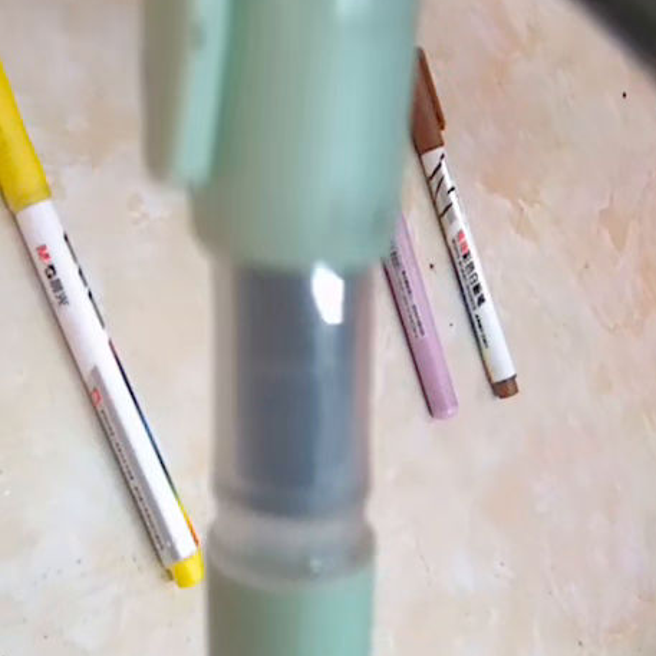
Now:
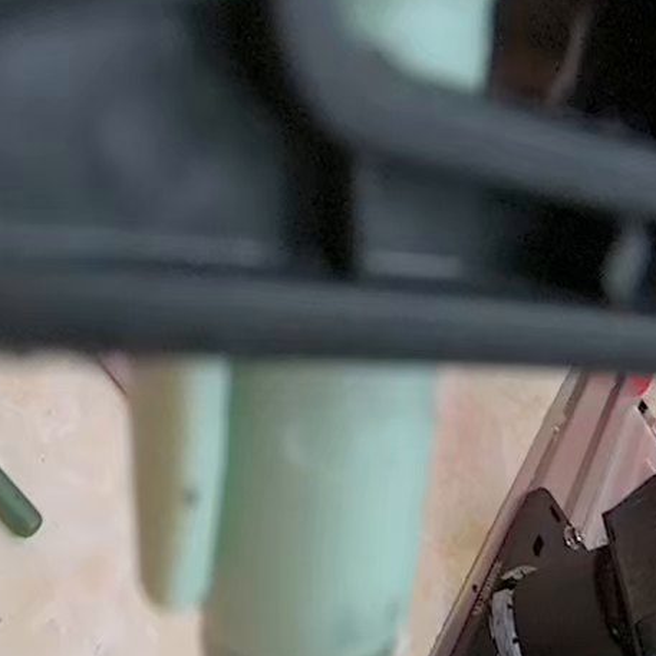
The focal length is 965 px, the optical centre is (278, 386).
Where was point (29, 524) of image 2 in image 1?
hidden
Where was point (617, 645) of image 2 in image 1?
out of view
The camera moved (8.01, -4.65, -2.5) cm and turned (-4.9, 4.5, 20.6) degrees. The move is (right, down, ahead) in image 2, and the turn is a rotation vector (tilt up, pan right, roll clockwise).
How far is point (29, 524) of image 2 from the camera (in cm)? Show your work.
Match in image 1: hidden, so can't triangulate
Depth by eye ≈ 33.2 cm
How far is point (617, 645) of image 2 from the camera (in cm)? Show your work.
Match in image 1: out of view, so can't triangulate
Depth by eye ≈ 44.8 cm
